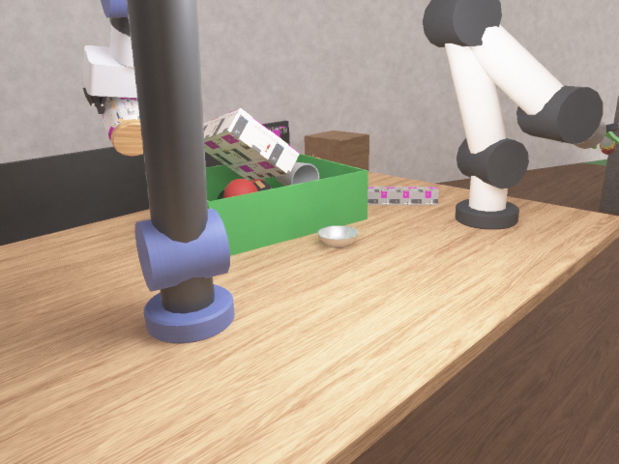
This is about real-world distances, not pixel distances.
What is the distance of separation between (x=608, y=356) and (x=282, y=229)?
60.29 inches

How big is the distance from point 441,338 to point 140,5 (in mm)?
561

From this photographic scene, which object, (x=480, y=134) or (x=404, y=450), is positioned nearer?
(x=480, y=134)

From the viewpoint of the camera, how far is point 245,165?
1.169m

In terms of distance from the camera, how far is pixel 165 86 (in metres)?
0.575

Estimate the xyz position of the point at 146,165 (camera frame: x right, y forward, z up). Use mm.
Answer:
(-209, 637, 85)

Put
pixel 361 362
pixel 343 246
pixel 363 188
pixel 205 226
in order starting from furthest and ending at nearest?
pixel 363 188, pixel 343 246, pixel 205 226, pixel 361 362

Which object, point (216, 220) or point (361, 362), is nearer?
point (361, 362)

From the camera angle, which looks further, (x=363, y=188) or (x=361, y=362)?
(x=363, y=188)

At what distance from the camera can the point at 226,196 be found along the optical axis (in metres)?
1.091

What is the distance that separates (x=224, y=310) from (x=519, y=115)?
0.729 meters

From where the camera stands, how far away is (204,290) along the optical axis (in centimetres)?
72.2

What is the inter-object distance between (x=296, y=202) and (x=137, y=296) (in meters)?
0.384

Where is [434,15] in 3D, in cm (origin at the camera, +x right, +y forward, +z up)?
(24.8, 98.5, 42.8)

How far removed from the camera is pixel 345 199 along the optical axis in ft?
3.756

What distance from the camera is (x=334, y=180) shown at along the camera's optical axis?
1111 mm

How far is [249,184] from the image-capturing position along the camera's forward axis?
109.7 centimetres

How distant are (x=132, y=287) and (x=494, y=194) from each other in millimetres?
779

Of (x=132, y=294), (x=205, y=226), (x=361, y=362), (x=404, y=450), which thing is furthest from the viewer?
(x=404, y=450)

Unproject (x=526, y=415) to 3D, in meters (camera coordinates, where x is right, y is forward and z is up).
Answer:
(0.702, 1.607, -0.592)

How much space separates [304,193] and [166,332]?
475 mm

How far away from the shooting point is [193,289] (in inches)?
27.93

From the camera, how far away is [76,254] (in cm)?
104.5
